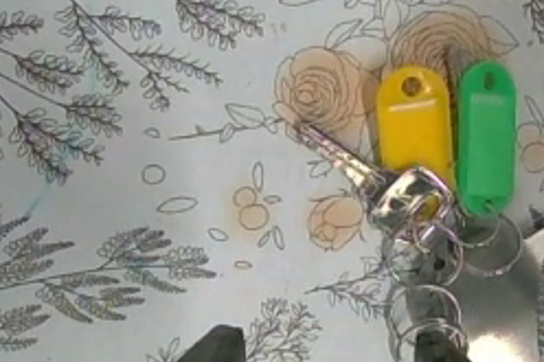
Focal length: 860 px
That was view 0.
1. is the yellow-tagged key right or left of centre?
right
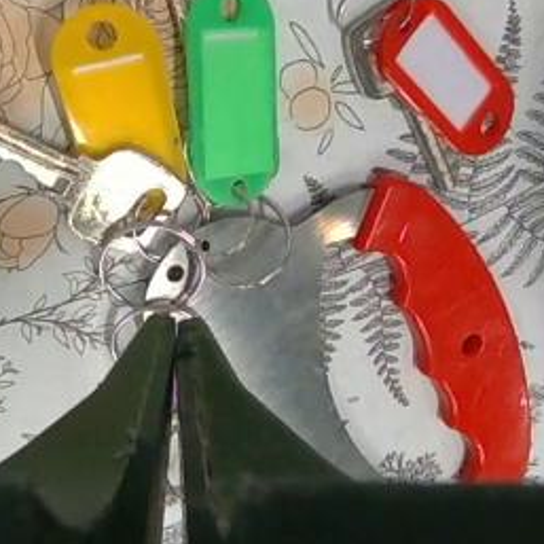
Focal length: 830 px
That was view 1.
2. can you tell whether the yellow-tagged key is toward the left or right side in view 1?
left
